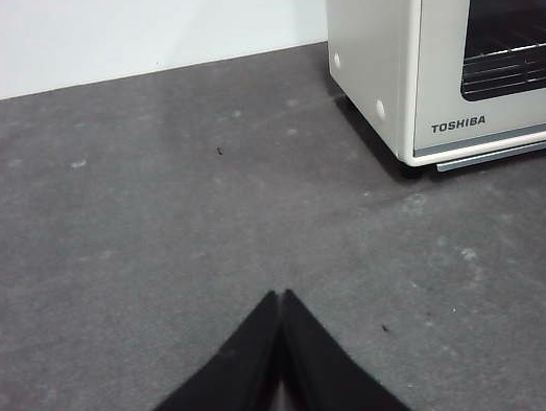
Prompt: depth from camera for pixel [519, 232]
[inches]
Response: 12.8 in

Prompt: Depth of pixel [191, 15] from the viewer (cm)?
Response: 65.6 cm

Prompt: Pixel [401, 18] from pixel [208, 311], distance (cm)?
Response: 22.5 cm

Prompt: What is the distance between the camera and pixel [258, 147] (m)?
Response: 0.467 m

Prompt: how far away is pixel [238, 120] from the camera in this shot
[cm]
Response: 52.5 cm

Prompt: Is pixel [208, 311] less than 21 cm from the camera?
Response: no

